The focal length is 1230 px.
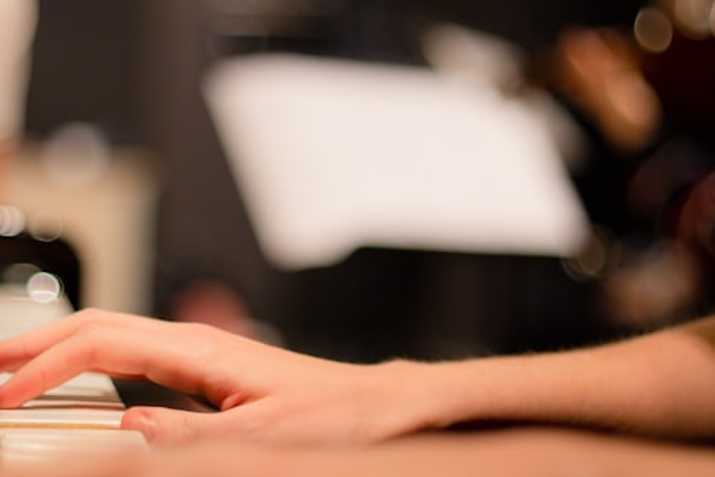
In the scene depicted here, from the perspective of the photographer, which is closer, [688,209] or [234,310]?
[688,209]

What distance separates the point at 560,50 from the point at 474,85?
47 centimetres

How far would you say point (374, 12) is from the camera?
5.90 meters

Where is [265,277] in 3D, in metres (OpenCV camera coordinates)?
(-0.45, 0.19, 5.98)

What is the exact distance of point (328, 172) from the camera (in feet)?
9.81

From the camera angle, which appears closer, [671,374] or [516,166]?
[671,374]

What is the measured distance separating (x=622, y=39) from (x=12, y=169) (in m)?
2.80

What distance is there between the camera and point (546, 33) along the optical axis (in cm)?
565

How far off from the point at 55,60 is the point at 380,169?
3377 millimetres

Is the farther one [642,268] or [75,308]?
[642,268]

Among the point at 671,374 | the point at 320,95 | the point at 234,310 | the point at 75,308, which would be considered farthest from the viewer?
the point at 234,310

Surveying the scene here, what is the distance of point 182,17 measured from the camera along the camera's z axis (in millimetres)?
5907

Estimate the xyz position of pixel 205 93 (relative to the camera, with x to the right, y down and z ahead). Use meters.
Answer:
(-0.73, -0.69, 5.85)

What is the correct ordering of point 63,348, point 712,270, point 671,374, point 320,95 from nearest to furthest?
point 63,348 → point 671,374 → point 712,270 → point 320,95

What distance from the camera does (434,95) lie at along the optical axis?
3.43 meters

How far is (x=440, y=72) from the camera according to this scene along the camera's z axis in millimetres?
4308

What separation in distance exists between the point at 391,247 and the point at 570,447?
250cm

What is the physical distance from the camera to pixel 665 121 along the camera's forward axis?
3343 mm

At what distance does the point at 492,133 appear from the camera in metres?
3.34

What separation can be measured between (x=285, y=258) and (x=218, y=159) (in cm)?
315

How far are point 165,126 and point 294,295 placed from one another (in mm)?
1036

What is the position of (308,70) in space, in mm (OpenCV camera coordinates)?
(-130, -445, 3278)

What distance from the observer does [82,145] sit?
5658 mm
